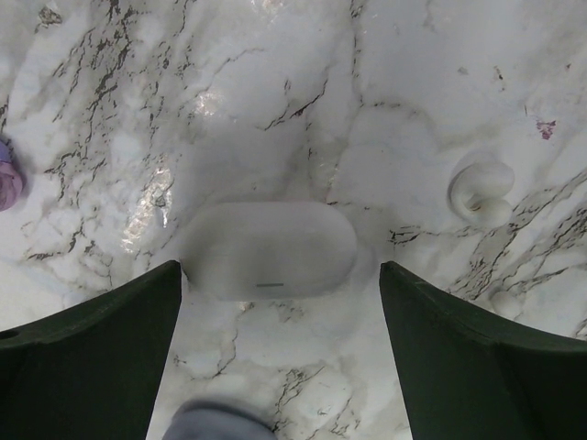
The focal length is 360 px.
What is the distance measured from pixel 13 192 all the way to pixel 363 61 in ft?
0.455

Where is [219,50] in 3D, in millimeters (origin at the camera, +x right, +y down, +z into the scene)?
(-26, -60, 123)

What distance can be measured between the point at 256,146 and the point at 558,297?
6.33 inches

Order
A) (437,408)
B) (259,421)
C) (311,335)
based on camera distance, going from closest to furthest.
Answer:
(437,408)
(311,335)
(259,421)

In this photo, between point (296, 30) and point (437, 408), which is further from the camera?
point (296, 30)

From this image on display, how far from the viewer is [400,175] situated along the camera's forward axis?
144 mm

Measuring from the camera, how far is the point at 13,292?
0.155 m

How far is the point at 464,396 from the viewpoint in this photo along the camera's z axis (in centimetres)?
7.5

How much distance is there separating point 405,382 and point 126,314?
0.088 metres

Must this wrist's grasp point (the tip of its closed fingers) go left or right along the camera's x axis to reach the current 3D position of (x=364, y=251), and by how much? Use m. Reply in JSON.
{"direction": "right", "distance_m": 0.036}

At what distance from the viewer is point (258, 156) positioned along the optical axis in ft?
0.453

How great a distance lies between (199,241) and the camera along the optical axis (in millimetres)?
133

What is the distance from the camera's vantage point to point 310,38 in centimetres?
12.3

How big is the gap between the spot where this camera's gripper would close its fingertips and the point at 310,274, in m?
0.018

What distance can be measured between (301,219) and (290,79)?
0.050 metres

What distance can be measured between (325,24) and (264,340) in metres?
0.136

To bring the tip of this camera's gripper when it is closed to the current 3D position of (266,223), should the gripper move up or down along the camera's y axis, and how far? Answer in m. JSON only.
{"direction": "up", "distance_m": 0.019}

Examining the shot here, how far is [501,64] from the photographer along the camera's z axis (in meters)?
0.130

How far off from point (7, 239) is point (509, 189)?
20.8 cm

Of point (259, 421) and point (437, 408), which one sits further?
point (259, 421)

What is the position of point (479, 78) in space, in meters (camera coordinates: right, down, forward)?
(0.068, -0.054, 0.131)

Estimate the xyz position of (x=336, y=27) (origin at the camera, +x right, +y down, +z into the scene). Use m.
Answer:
(0.014, -0.068, 0.122)

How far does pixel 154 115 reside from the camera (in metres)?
0.130

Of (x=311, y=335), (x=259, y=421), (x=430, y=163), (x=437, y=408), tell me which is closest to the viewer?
(x=437, y=408)

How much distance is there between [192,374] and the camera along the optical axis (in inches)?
7.00

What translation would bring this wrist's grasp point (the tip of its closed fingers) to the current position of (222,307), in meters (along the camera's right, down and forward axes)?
(-0.027, 0.019, 0.014)

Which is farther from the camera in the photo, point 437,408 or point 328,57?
point 328,57
